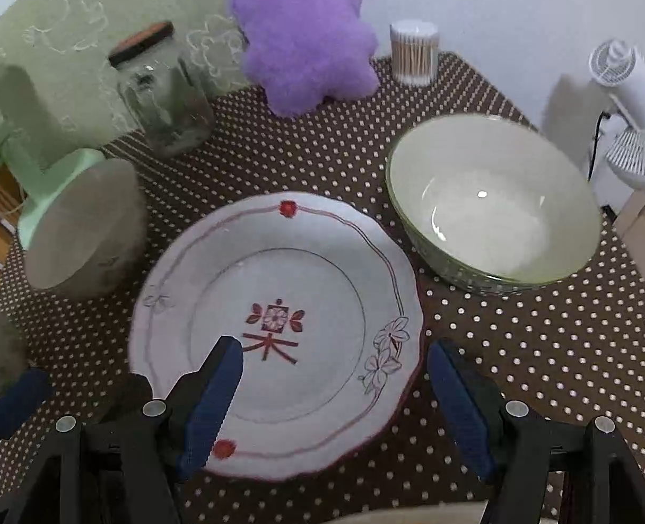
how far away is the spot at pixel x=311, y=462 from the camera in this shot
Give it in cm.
13.3 cm
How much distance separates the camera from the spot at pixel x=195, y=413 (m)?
0.073 m
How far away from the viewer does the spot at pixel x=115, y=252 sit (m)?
0.178 m
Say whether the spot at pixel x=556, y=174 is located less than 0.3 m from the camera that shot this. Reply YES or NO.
YES
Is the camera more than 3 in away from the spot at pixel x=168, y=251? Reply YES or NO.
YES
